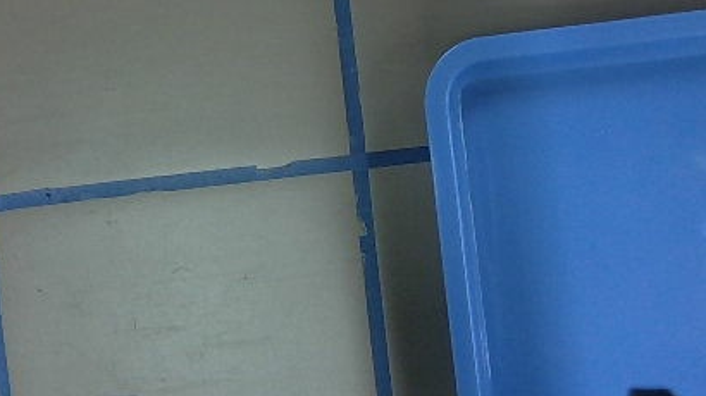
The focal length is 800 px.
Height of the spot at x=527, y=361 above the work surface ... 0 millimeters
